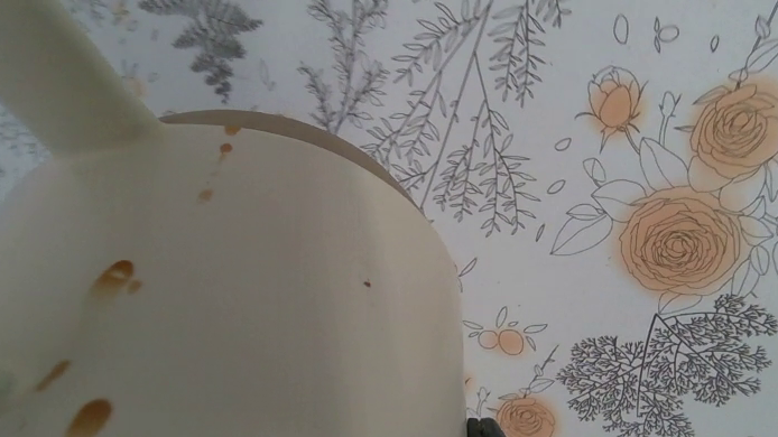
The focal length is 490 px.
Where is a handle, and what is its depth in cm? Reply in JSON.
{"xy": [25, 49], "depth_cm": 5.8}
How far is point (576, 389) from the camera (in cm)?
21.0
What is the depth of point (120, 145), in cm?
6.8
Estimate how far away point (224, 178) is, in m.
0.066
